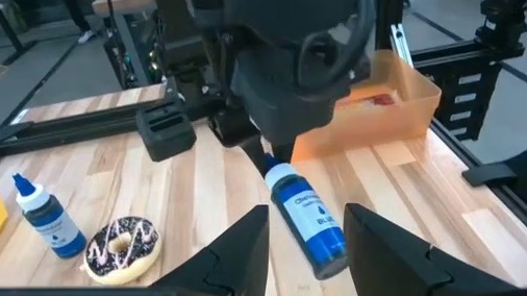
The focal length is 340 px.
Prompt: Counting pixel rows from the top of the image, which of the dark donut or the blue nozzle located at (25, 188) has the lower row index?
Response: The blue nozzle

Prompt: After a vertical cut through the gripper's center, which piece, right or left, should I keep to get rid of the blue nozzle?
Response: Right

Prompt: For a loop over y counting down from height-1 in top-left-origin pixel coordinates, which is reached first, the dark donut or the blue nozzle?
Response: The dark donut

Prompt: Tapping the small bottle located at (44, 213) on its left edge sends it which way, away from the centre or toward the centre of the image?
Response: Toward the centre

